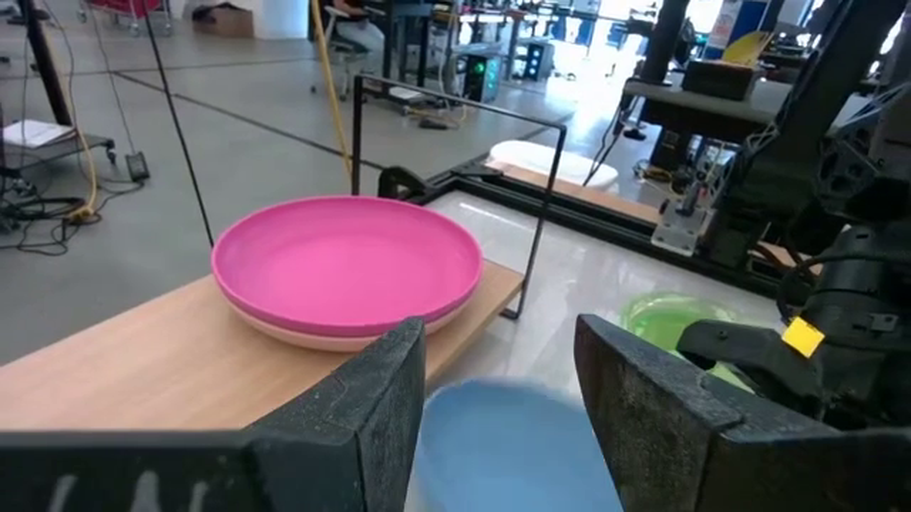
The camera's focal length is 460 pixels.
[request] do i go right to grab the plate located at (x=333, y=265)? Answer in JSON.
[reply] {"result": false}
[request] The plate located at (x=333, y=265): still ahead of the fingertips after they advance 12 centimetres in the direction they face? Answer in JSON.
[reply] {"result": true}
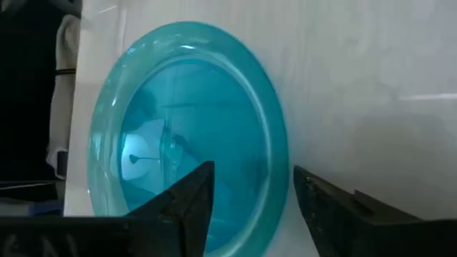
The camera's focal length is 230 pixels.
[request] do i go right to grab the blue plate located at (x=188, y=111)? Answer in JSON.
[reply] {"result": false}
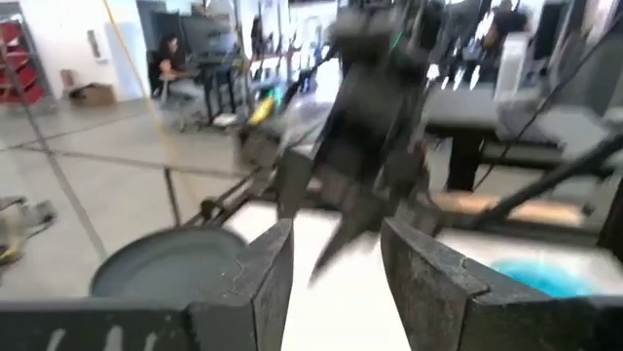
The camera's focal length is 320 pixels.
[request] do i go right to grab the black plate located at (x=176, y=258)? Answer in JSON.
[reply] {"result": false}
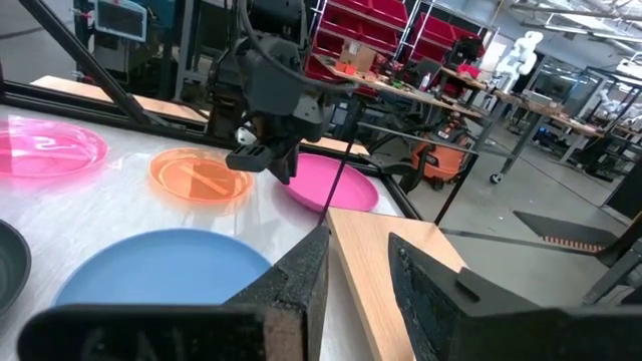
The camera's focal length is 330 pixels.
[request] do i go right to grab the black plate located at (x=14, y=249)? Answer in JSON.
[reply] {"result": false}
